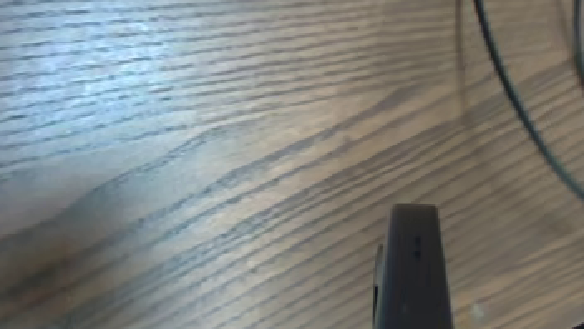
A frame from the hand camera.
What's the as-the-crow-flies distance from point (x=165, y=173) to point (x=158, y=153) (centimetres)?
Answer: approx 0.8 centimetres
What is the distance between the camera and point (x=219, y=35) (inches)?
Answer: I'd say 9.1 inches.
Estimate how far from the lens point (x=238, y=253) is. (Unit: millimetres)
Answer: 236 millimetres, roughly.
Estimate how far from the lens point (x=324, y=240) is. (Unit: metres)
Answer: Estimated at 0.254 metres.
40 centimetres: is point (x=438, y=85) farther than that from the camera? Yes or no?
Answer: no
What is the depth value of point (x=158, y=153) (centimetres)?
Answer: Roughly 22.1 centimetres.
